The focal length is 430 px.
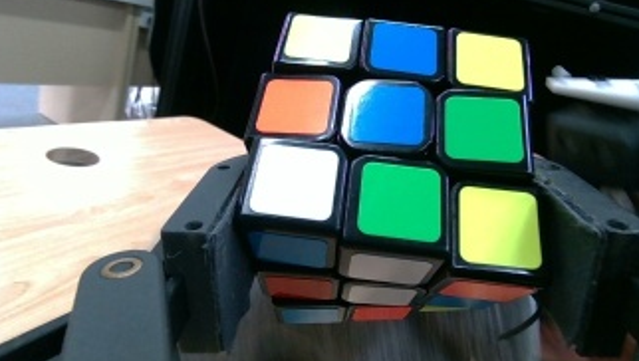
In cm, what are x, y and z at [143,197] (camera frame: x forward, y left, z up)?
(42.6, 17.0, -1.6)

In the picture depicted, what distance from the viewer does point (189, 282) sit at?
0.076 meters

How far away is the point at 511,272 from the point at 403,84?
0.146ft

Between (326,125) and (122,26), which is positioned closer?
(326,125)

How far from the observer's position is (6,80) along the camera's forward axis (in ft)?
4.877

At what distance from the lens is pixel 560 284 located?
78 mm

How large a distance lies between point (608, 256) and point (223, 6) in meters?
1.568

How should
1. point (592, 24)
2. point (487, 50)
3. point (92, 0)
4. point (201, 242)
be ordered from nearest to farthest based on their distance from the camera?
point (201, 242) → point (487, 50) → point (592, 24) → point (92, 0)

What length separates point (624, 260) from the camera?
6.7cm

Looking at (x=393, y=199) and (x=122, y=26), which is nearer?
(x=393, y=199)

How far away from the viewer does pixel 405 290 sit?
0.094m

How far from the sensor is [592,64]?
1.019m

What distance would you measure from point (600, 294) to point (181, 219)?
73 millimetres

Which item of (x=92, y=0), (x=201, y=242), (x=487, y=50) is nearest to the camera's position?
(x=201, y=242)

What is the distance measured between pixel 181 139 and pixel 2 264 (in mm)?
318

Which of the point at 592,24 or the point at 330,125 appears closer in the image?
the point at 330,125

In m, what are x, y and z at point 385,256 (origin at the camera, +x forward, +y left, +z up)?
(0.080, -0.013, -0.014)

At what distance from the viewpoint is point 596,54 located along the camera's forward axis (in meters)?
1.010

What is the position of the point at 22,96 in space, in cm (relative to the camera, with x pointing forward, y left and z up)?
(160.2, 107.6, 30.7)

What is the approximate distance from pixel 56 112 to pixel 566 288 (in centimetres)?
207.1

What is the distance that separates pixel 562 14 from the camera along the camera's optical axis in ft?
3.359

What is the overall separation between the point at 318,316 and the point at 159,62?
1649mm

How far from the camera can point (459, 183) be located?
8.7cm
